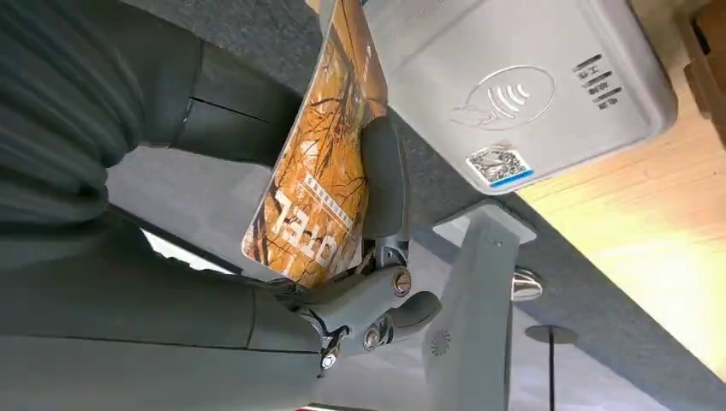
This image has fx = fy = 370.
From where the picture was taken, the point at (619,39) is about 4.5 inches away.
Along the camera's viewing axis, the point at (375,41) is 5.3 inches out.
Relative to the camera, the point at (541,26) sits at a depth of 4.6 inches.
